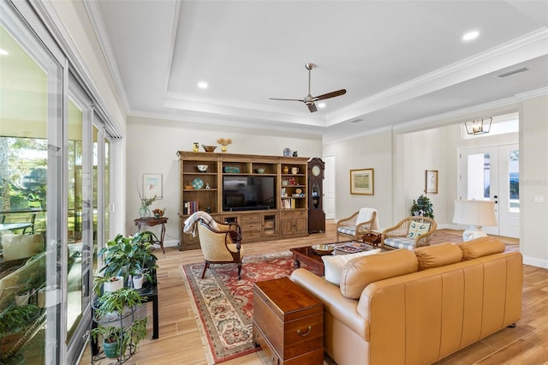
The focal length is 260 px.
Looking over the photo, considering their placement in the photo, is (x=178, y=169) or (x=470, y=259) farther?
(x=178, y=169)

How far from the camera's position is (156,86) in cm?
400

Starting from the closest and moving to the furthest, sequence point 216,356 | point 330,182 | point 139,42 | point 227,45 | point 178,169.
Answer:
1. point 216,356
2. point 139,42
3. point 227,45
4. point 178,169
5. point 330,182

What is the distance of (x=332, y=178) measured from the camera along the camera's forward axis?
9.29 metres

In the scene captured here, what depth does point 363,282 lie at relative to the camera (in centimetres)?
164

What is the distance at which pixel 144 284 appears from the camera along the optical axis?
245 centimetres

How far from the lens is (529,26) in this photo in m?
2.87

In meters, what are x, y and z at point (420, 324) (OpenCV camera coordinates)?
(0.96, 0.93, 1.69)

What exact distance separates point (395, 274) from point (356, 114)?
15.0 ft

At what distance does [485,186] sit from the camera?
22.3 feet

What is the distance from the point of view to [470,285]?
75.8 inches

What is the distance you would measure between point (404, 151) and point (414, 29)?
4428 mm

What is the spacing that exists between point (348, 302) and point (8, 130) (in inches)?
81.0

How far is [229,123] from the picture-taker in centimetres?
605

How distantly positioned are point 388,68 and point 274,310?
12.5 ft

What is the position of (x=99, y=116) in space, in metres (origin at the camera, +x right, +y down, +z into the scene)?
(-2.07, -0.78, 3.07)

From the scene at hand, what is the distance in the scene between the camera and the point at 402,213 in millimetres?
6582

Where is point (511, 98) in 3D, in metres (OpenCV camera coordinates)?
(4.07, -1.44, 4.42)

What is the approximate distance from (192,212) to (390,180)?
16.2 ft

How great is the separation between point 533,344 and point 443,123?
4534 millimetres

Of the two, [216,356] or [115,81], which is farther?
[115,81]

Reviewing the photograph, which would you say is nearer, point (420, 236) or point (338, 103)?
point (420, 236)

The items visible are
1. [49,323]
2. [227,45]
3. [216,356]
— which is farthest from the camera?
[227,45]
